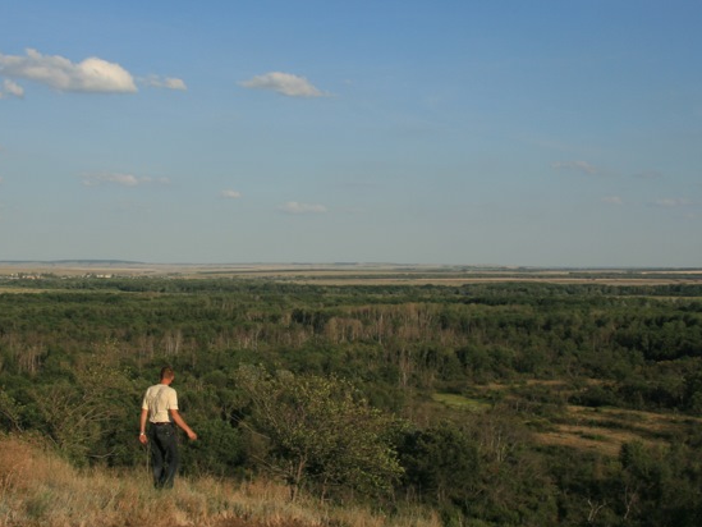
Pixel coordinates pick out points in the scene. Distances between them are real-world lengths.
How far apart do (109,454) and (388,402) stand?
91.4ft

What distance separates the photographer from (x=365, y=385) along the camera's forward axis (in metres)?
56.8

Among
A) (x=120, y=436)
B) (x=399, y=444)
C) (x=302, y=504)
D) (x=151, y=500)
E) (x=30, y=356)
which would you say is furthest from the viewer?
(x=30, y=356)

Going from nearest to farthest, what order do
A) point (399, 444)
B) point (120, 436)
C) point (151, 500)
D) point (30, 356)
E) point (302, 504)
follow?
point (151, 500), point (302, 504), point (120, 436), point (399, 444), point (30, 356)

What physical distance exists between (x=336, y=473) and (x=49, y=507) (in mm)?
19887

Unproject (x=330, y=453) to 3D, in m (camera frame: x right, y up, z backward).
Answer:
(-0.78, -6.75, -26.62)

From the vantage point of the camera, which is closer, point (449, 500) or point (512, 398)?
point (449, 500)

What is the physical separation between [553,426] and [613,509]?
20.7 metres

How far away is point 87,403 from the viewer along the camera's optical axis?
33275 mm

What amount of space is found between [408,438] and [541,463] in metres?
8.38

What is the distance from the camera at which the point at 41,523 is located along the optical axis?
6.97 meters

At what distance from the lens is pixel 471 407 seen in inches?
2609

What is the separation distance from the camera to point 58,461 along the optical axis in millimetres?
9925

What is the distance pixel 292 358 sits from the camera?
6911 centimetres

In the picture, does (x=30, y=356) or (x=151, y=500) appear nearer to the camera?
(x=151, y=500)

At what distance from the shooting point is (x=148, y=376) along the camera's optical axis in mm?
52802

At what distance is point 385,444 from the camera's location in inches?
1159

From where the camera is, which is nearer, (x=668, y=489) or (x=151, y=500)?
(x=151, y=500)

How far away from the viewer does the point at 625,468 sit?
138 feet

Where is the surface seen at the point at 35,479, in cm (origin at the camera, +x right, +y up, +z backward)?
(-368, -253, -834)

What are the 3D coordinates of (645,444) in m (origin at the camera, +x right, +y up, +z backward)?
(18.24, -11.43, -49.96)

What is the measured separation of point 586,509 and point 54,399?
2691 cm

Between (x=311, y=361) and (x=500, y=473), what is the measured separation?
29297 mm
